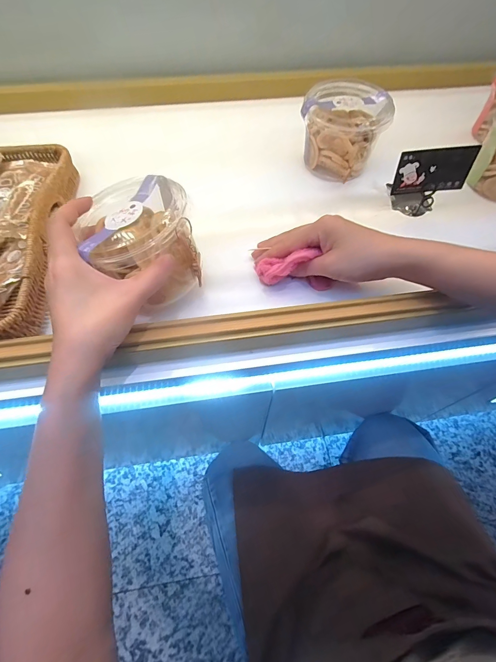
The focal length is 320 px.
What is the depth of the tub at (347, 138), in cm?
45.7
